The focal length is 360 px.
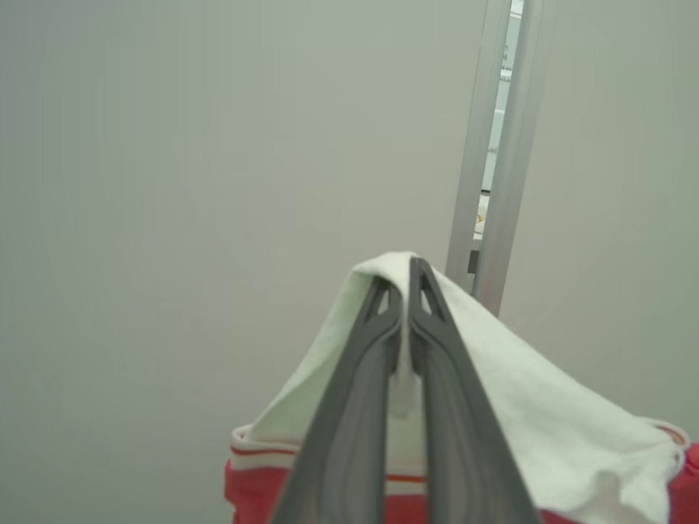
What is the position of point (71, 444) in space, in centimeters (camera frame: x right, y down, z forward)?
(-33.7, 22.2, 45.8)

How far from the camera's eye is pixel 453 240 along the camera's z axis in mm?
432

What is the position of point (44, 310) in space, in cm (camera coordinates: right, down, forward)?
(-34.0, 5.4, 42.3)

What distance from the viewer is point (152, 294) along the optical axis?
426 mm

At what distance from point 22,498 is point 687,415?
958 millimetres

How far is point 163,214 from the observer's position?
0.408 metres

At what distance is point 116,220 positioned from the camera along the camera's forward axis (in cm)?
40.7

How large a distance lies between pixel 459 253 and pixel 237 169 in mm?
279

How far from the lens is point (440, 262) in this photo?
0.435 m

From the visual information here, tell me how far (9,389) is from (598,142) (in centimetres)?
77.5

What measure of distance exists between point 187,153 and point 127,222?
10.1 centimetres

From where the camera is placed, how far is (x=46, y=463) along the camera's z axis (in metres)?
0.462

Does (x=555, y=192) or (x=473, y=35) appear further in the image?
(x=555, y=192)

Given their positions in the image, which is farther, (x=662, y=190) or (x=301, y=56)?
(x=662, y=190)

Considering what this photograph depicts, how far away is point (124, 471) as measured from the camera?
0.470 m

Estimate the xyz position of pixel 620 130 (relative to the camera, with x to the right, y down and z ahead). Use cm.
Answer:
(34.6, -16.8, 40.7)

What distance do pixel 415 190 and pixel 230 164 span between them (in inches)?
8.31

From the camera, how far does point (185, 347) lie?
1.443 feet

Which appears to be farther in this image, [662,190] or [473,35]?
[662,190]

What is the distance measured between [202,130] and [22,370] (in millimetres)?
349

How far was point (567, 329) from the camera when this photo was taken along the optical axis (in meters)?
0.461
